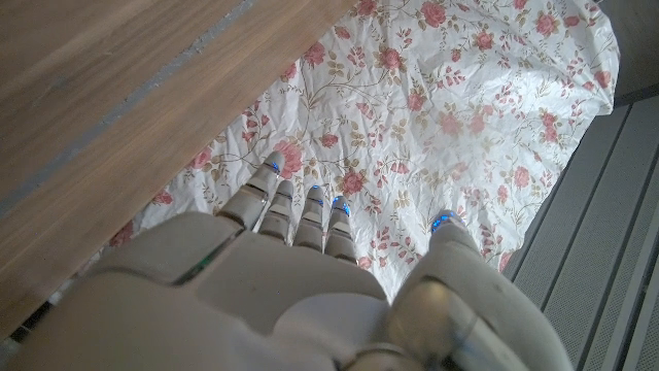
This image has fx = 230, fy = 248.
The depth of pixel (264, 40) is 39.5 centimeters.
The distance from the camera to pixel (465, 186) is 65.9 centimeters.
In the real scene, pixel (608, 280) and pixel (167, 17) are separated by 191.4 centimeters, point to point.
